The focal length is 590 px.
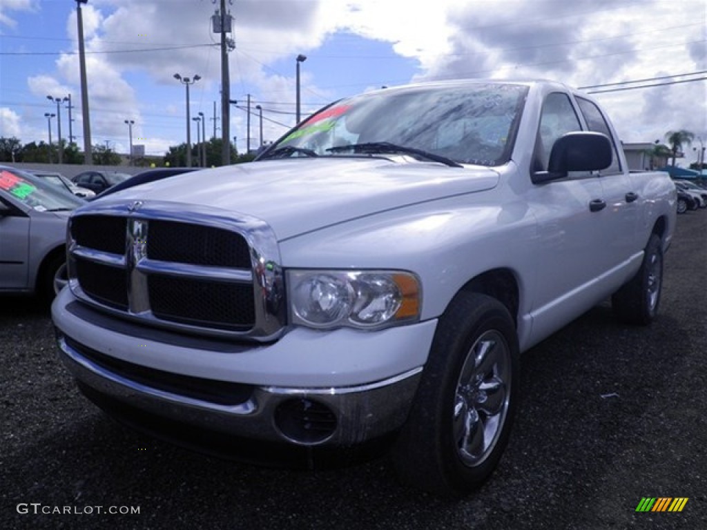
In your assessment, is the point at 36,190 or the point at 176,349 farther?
the point at 36,190

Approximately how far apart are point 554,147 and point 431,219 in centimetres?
113

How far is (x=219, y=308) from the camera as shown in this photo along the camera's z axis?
6.67ft

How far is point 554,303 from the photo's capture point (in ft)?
10.4

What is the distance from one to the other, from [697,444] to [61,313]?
307 centimetres

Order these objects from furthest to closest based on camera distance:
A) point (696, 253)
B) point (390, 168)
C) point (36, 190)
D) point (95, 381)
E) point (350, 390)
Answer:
point (696, 253), point (36, 190), point (390, 168), point (95, 381), point (350, 390)

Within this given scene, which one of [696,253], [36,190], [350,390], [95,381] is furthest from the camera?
[696,253]

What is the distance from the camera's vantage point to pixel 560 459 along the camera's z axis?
109 inches

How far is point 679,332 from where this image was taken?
4.99 meters

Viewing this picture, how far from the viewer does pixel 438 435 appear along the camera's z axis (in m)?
2.12

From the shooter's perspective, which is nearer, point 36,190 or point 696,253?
point 36,190

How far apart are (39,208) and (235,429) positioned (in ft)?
13.8

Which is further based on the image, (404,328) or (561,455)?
(561,455)

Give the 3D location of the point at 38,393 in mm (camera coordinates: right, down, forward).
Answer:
(-1842, 752, 3459)

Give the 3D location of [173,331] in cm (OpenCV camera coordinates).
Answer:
(-65, 24, 213)

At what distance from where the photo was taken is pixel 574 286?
337 centimetres

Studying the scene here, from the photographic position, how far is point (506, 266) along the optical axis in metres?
2.56

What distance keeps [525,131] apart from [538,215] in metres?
0.48

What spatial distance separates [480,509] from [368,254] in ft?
3.80

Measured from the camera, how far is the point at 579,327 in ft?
16.7

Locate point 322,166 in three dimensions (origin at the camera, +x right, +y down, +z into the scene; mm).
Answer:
(-153, -479, 2881)

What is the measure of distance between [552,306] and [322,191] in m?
1.52

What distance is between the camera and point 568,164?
3.04 m
